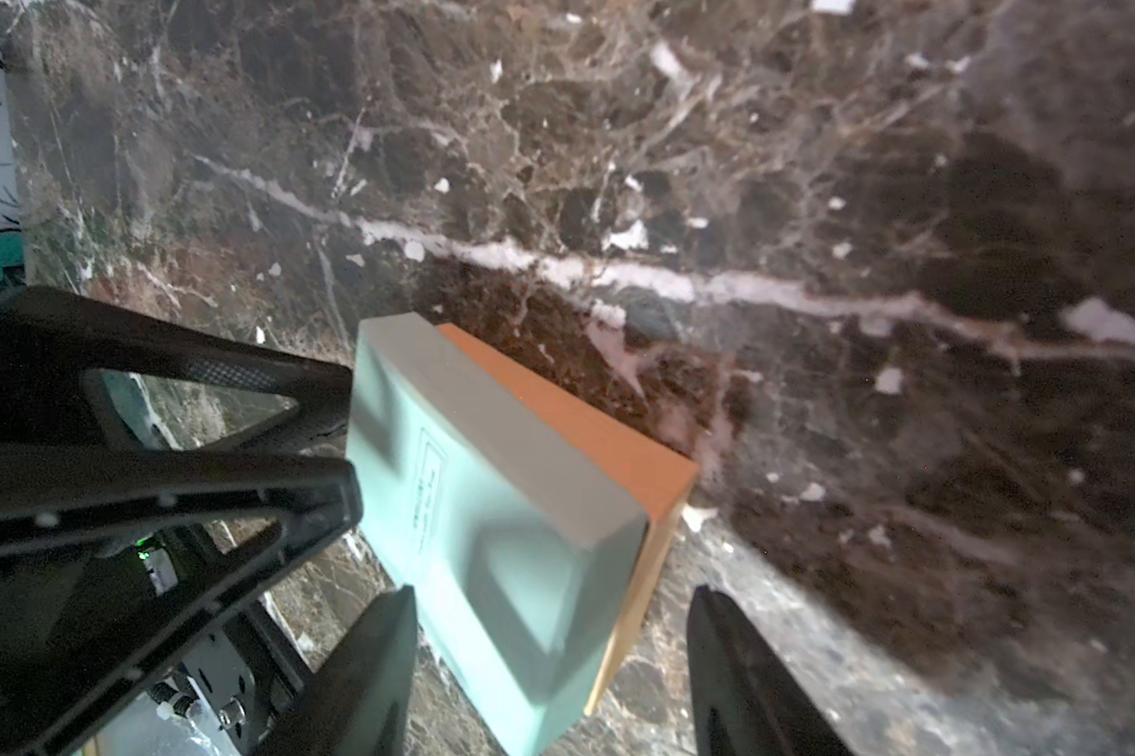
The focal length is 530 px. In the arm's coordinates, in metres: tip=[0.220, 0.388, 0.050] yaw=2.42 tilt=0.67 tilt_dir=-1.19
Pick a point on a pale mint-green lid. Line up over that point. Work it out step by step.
Pale mint-green lid: pixel (481, 527)
Going straight down, the gripper lands at: (550, 620)
Offset right in the picture ≈ -0.014 m
Offset up in the picture ≈ 0.014 m
Picture right, in the arm's axes = (cos(yaw), sin(yaw)) = (cos(2.42), sin(2.42)) = (-0.751, 0.661)
Picture up, in the arm's axes = (-sin(yaw), cos(yaw)) = (-0.661, -0.751)
Move = offset right × picture right + offset up × picture up = -0.014 × (-0.751, 0.661) + 0.014 × (-0.661, -0.751) = (0.001, -0.020) m
Goal = tip + move = (0.220, 0.388) + (0.001, -0.020) = (0.221, 0.368) m
Length of the move = √(0.001² + (-0.020)²) = 0.02002 m
Lined up before moving (within 0.02 m)? 0.02002 ≥ 0.02, so no
